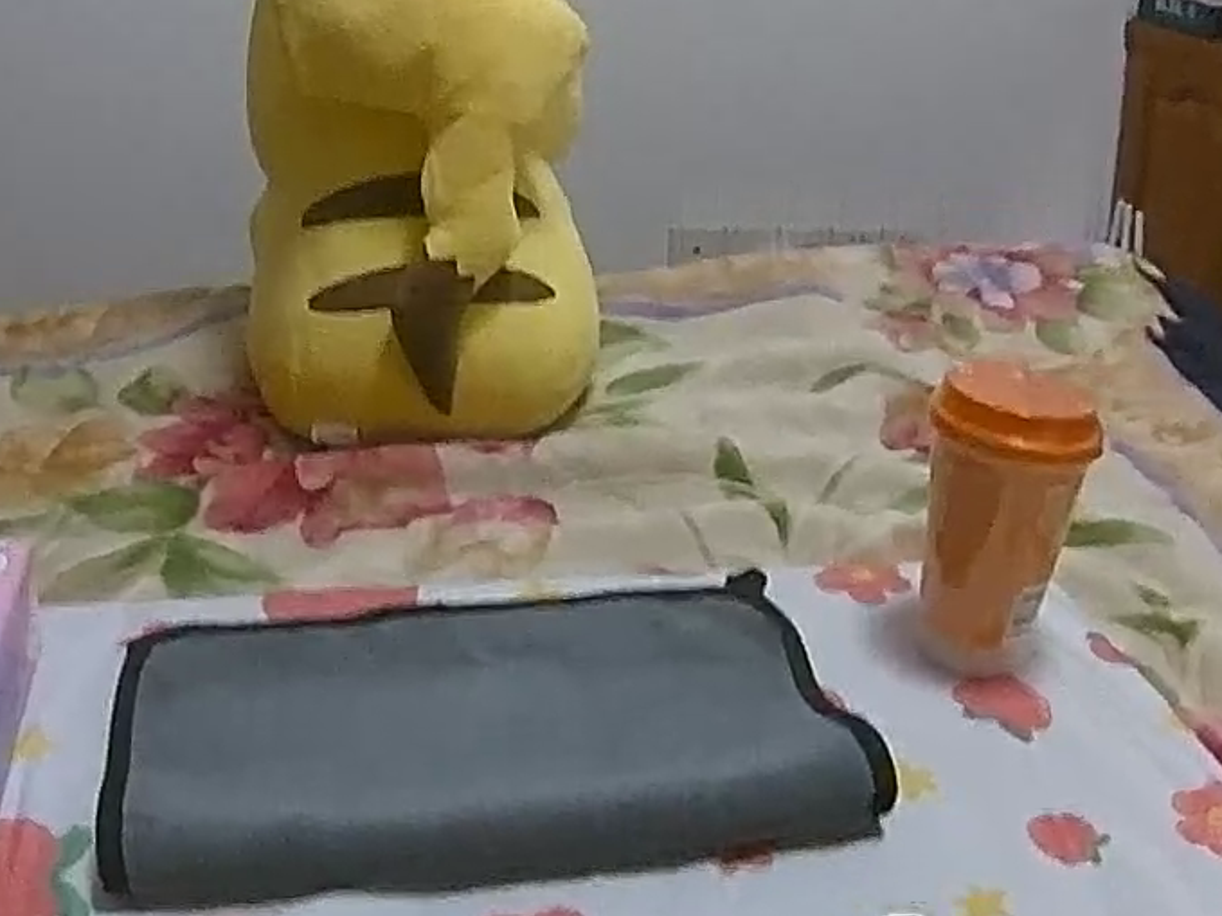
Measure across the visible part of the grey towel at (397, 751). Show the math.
Real size ≈ 30.0 cm
Opposite edges: (103, 779), (848, 710)
Size in the image = sqrt((848 - 103)^2 + (779 - 710)^2) = 748 px
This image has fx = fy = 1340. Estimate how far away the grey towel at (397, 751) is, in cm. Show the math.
Distance = focal length * real size / size in the image = 1340 * 30.0 / 748 = 53.7 cm
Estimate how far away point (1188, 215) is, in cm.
170.7
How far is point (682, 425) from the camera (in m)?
0.879
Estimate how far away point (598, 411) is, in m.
0.900
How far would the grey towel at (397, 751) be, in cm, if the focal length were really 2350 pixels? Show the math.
Distance = focal length * real size / size in the image = 2350 * 30.0 / 748 = 94.3 cm
